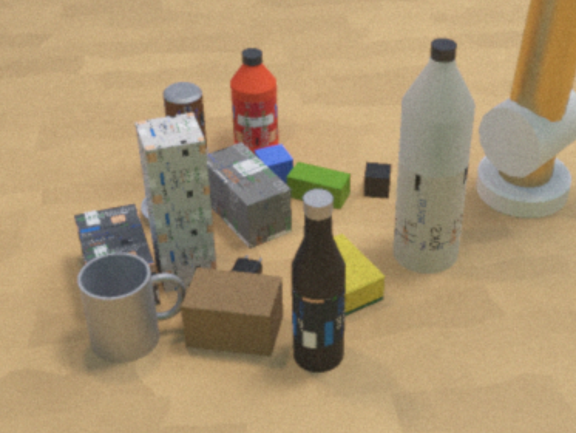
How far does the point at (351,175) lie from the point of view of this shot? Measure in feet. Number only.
4.7

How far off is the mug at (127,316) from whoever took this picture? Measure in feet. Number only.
3.6

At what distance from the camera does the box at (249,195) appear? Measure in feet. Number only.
4.2

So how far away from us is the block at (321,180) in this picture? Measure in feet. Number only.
4.4

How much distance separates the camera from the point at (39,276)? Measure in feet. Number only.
4.2

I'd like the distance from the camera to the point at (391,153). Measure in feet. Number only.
4.8

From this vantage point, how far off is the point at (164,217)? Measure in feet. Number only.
3.8

